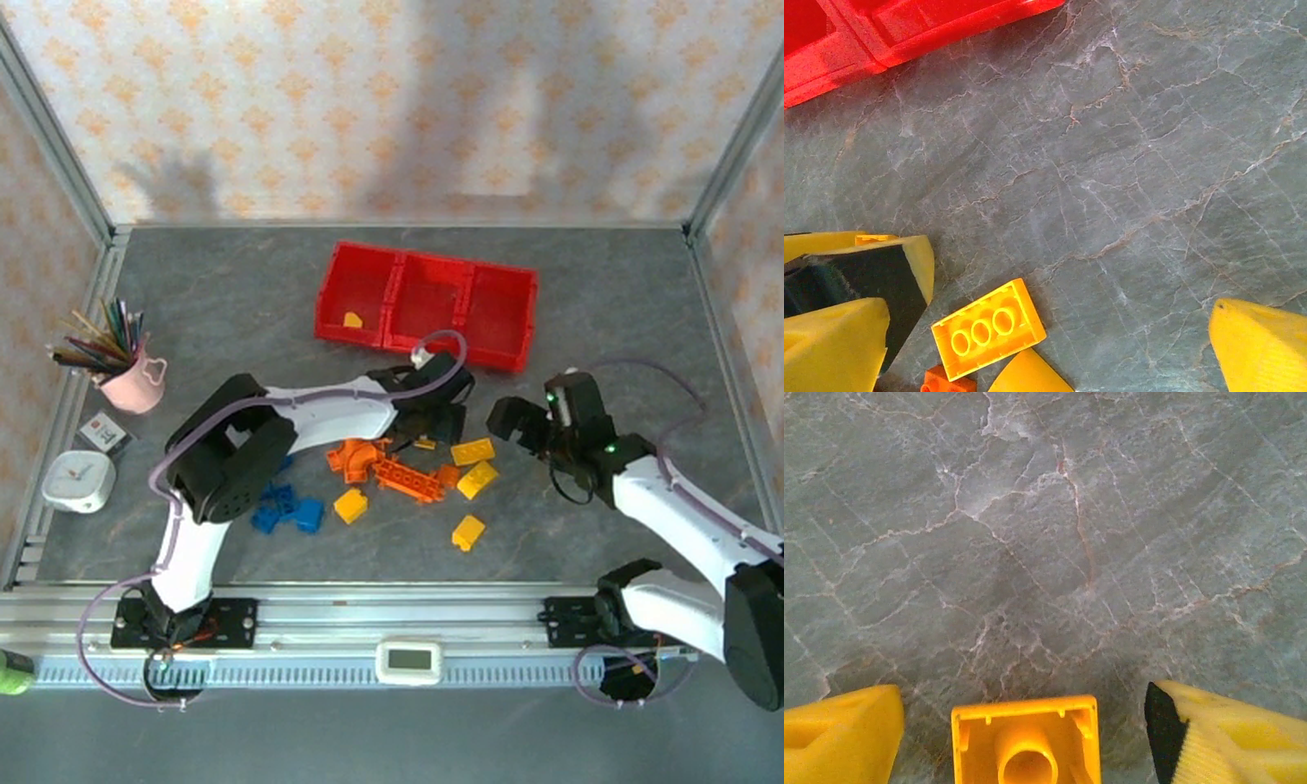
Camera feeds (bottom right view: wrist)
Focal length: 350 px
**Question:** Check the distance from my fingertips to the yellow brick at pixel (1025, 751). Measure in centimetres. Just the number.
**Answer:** 1.4

